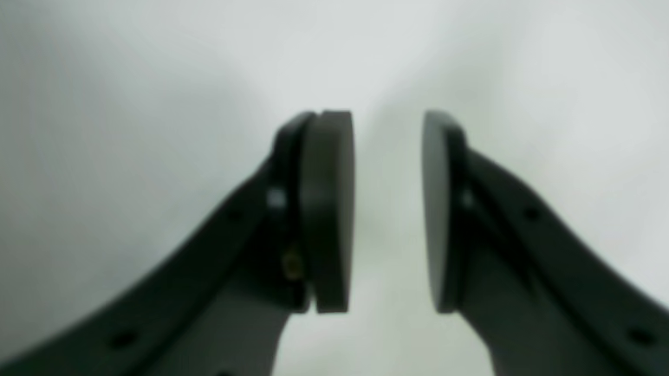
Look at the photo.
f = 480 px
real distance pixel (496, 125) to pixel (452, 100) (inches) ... 1.1
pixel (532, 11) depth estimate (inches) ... 10.7
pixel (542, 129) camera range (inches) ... 10.0
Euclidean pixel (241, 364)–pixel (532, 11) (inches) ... 10.6
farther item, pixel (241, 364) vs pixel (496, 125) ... pixel (496, 125)
